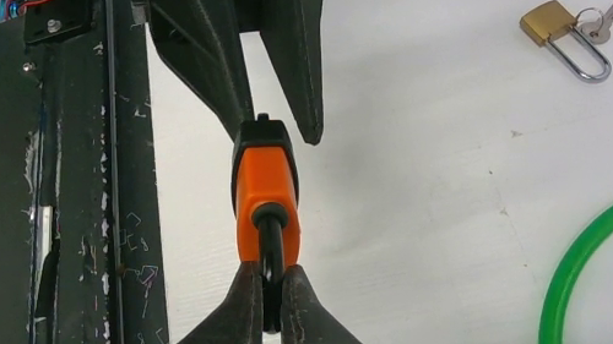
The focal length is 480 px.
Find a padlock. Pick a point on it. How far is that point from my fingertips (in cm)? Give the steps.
Where the fingertips would meet: at (275, 277), depth: about 14.9 cm
Padlock: at (547, 22), depth: about 35.2 cm
Ahead = object depth - fingertip depth = 35.2 - 14.9 = 20.3 cm
Right of the fingertips: about 20.1 cm
Down from the fingertips: about -16.3 cm
Total distance = sqrt(ahead^2 + right^2 + down^2) = sqrt(20.3^2 + 20.1^2 + (-16.3)^2) = 32.9 cm
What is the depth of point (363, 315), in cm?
30.6
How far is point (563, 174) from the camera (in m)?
0.315
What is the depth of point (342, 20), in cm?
40.8
